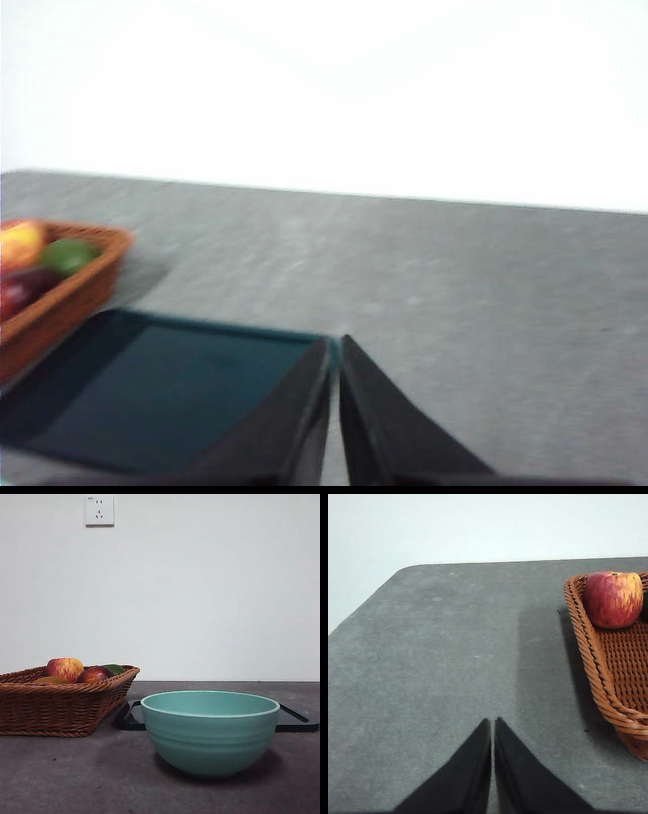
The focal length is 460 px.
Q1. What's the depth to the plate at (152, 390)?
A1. 15 inches

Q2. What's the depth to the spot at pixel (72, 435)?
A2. 14 inches

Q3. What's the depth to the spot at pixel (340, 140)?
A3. 28 inches

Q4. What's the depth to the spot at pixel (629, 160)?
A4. 24 inches

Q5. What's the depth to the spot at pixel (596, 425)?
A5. 14 inches

